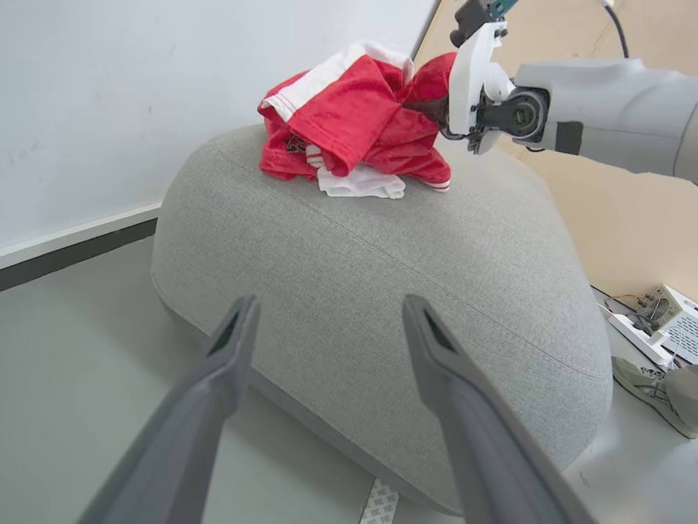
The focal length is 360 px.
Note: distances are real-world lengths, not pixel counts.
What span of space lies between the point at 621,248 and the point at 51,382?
1704 mm

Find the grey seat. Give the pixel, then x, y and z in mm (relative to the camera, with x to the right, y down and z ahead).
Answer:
[381,276], at (31, 14, 348)

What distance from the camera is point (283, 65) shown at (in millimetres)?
818

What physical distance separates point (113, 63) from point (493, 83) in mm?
486

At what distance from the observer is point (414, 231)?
37.9cm

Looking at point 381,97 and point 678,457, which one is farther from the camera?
point 678,457

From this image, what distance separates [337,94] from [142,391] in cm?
44.4

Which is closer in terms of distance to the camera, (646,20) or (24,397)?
(24,397)

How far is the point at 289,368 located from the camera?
39.6cm

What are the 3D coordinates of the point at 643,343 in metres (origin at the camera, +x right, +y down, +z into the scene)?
(1.014, 0.282, 1.245)

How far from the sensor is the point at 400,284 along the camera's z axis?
34.6cm

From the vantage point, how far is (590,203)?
1365mm

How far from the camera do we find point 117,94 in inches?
19.42

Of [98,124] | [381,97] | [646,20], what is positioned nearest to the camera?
[381,97]

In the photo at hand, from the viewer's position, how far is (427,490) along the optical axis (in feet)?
1.28

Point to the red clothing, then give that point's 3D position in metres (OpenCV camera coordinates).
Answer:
(358, 120), at (0.009, -0.142, 0.365)

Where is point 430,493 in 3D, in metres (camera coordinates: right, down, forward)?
(0.093, 0.261, 0.391)

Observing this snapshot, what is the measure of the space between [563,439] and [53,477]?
1.700 ft

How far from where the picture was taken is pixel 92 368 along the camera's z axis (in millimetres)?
444
